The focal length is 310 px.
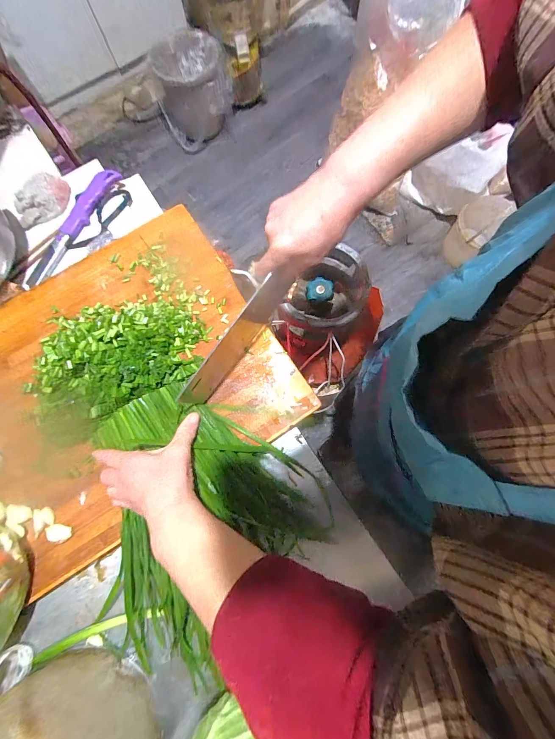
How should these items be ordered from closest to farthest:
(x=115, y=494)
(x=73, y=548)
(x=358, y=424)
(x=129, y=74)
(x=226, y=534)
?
(x=226, y=534)
(x=115, y=494)
(x=73, y=548)
(x=358, y=424)
(x=129, y=74)

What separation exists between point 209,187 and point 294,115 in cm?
59.1

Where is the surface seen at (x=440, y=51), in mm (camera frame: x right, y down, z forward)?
(138, -269, 264)

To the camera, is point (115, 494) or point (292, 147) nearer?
point (115, 494)

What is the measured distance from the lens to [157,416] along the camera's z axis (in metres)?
0.359

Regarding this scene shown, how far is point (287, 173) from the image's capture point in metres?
1.479

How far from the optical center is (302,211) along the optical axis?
30.3 cm

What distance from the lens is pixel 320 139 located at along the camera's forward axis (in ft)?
5.045

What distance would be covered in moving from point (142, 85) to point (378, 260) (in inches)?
53.27

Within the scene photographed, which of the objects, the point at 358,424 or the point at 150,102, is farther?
the point at 150,102

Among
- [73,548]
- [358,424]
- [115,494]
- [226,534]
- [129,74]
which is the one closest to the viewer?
[226,534]

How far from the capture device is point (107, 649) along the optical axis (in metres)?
0.385

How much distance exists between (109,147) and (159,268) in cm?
135.6

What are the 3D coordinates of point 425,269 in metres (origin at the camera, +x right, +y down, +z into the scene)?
(0.628, -0.426, 1.327)

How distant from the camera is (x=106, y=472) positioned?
1.178ft

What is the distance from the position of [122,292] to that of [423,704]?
510 mm

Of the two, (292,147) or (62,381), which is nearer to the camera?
(62,381)

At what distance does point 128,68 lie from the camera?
55.79 inches

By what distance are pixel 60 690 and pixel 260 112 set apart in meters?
1.918

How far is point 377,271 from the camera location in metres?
1.345

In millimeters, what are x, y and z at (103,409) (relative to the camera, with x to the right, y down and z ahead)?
(-218, 50, 391)

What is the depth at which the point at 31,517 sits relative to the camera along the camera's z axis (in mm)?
397

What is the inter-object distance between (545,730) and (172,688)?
449 millimetres
